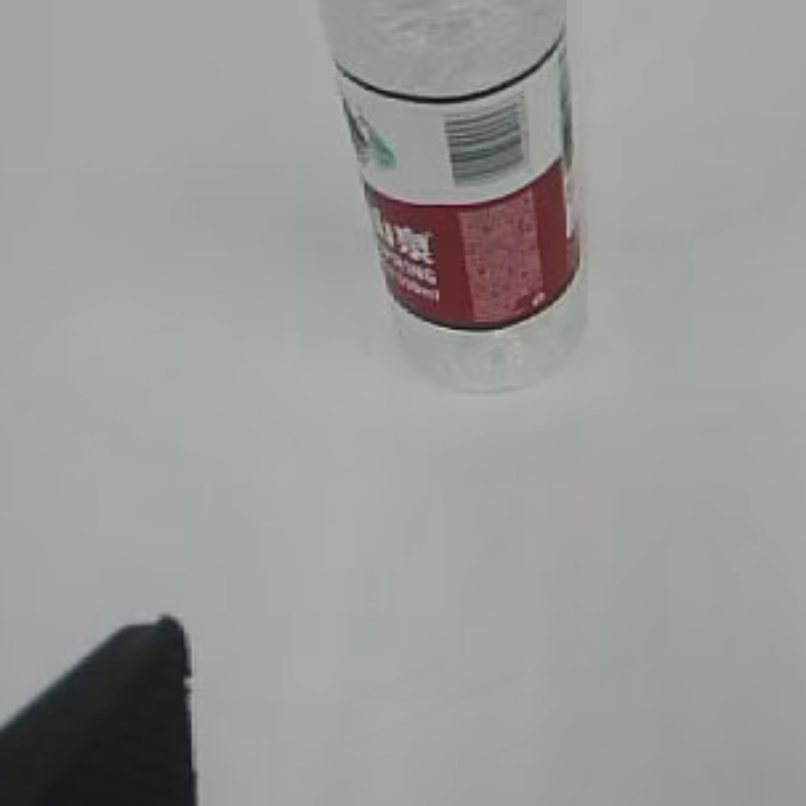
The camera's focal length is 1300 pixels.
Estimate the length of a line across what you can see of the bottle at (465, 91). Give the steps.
Actual span ≈ 5.9 cm
Endpoints: (342, 103), (570, 81)
Apparent span = √((570 - 342)² + (103 - 81)²) = 229 px
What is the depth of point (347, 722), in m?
0.352
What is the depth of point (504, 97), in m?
0.327
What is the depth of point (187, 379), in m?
0.430
